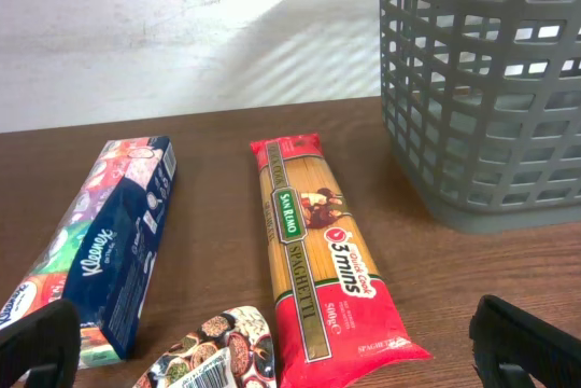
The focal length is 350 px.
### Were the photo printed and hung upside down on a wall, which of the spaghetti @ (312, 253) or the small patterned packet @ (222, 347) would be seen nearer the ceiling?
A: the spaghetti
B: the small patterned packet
B

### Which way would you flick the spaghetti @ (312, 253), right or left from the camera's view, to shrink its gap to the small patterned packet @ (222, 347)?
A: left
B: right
A

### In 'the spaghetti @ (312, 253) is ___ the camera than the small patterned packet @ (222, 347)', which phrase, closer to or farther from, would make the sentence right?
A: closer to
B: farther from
B

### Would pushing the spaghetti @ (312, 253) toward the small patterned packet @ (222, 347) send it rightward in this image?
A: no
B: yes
A

